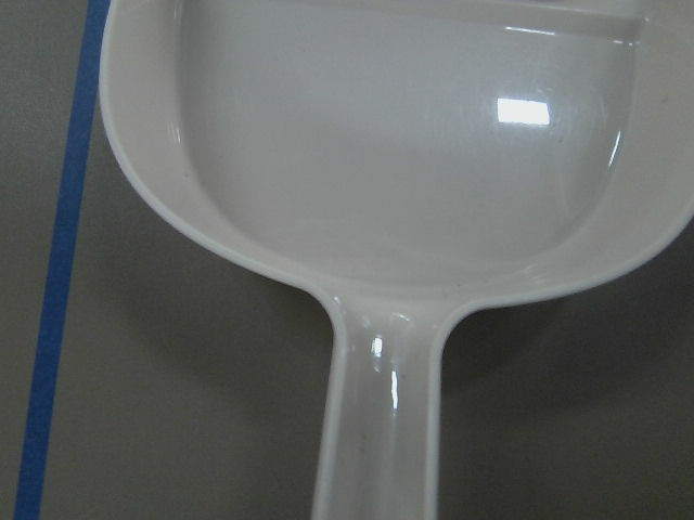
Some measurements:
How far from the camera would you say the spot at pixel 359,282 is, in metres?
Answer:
0.207m.
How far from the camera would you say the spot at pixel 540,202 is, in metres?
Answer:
0.216m.
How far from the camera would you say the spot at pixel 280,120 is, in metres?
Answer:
0.221m.
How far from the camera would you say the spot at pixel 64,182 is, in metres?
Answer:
0.217m.
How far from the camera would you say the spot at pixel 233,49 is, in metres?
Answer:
0.227m.
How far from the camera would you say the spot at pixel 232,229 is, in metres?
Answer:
0.211m.
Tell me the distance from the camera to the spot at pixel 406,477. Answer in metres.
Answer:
0.197m.
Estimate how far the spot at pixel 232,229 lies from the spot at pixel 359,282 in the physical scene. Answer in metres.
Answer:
0.058m.
